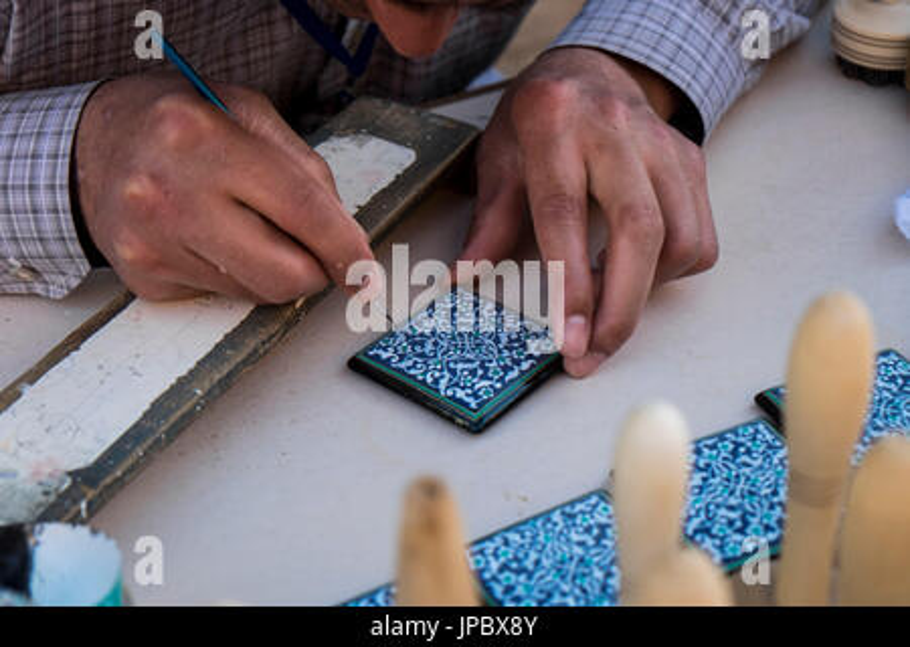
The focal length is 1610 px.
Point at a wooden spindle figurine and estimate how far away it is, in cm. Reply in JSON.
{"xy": [822, 439], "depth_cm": 49.7}
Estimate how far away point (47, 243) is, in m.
0.71
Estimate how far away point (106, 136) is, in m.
0.69
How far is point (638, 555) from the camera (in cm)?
48.6
